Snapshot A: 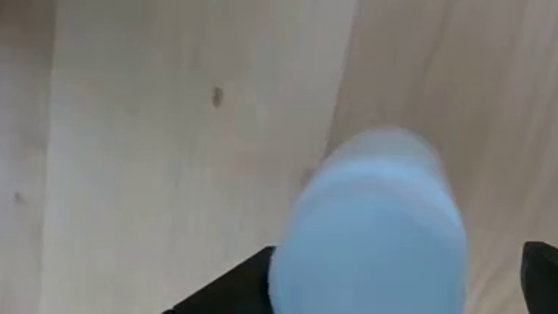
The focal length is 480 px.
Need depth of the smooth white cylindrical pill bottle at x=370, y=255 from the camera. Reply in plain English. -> Along the camera's viewing axis, the smooth white cylindrical pill bottle at x=370, y=255 is 0.079 m out.
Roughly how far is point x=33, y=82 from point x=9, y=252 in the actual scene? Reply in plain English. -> The straight-line distance between point x=33, y=82 and point x=9, y=252 is 0.064 m.
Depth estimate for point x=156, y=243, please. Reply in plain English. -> Point x=156, y=243 sits 0.174 m from the camera.
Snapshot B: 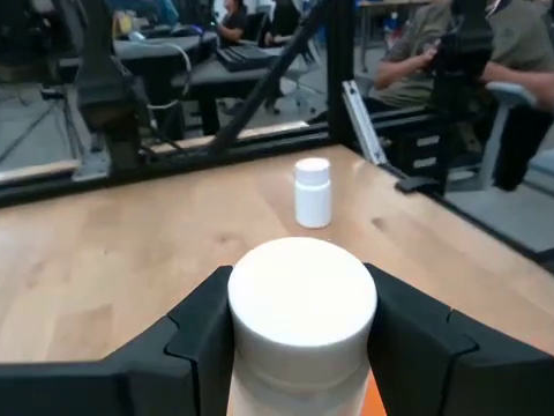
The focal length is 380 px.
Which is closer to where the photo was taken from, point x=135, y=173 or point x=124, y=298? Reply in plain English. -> Looking at point x=135, y=173 and point x=124, y=298, the camera sits closer to point x=124, y=298.
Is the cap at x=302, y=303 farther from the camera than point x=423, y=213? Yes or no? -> no
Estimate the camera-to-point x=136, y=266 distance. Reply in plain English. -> In camera coordinates, point x=136, y=266 has a depth of 0.379 m.
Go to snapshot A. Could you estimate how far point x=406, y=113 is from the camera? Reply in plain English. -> The distance between the lens and point x=406, y=113 is 0.144 m.
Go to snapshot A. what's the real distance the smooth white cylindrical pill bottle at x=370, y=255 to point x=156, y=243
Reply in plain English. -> Point x=156, y=243 lies at a distance from the smooth white cylindrical pill bottle at x=370, y=255 of about 0.112 m.
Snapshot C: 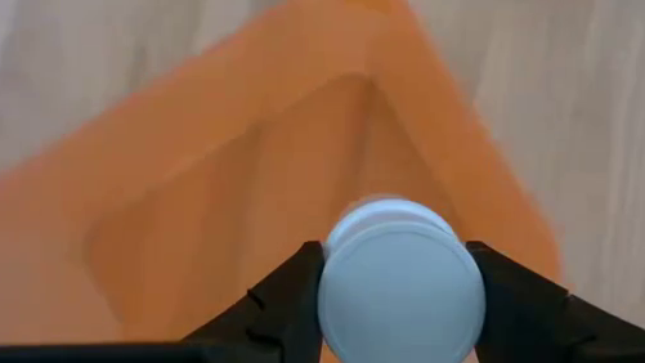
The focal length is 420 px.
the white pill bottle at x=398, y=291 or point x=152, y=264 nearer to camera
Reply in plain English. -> In the depth comparison of the white pill bottle at x=398, y=291 and point x=152, y=264, the closer one is the white pill bottle at x=398, y=291.
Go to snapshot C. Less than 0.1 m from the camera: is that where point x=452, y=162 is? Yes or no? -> no
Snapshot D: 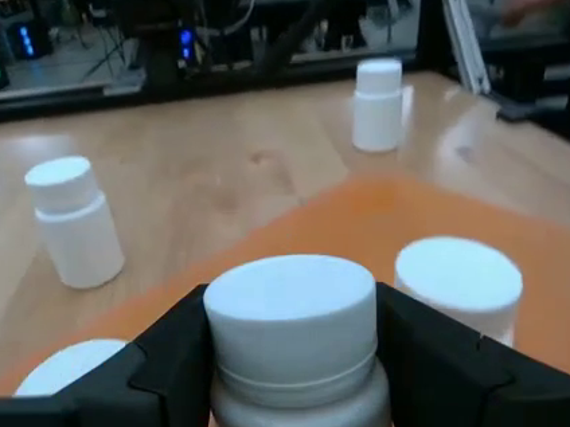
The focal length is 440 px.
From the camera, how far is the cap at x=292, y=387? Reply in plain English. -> The range from the camera to the cap at x=292, y=387 is 0.078 m.
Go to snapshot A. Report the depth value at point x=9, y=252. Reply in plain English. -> From the lens, point x=9, y=252 is about 0.189 m away.
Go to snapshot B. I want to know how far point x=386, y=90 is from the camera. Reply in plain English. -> The distance between the lens and point x=386, y=90 is 1.514 m.
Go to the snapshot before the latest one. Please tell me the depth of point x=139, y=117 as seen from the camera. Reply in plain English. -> Looking through the camera, point x=139, y=117 is about 0.200 m away.
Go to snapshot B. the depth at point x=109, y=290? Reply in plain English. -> Seen from the camera, point x=109, y=290 lies at a depth of 0.348 m.
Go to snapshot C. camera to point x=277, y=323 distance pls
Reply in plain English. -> The z-distance from the camera to point x=277, y=323 is 0.065 m.
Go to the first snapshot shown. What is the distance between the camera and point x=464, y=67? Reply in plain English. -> The distance between the lens and point x=464, y=67 is 0.137 m.
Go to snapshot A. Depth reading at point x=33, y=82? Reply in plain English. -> The range from the camera to point x=33, y=82 is 0.172 m.
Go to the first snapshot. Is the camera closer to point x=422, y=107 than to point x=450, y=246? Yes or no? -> no
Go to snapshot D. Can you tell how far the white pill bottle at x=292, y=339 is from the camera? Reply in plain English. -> The depth of the white pill bottle at x=292, y=339 is 0.077 m.
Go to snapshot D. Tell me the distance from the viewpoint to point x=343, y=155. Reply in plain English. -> The distance from the camera to point x=343, y=155 is 0.389 m.
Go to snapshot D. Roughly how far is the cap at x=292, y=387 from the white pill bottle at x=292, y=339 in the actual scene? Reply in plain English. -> Measured in 3D, the distance from the cap at x=292, y=387 to the white pill bottle at x=292, y=339 is 0.009 m.
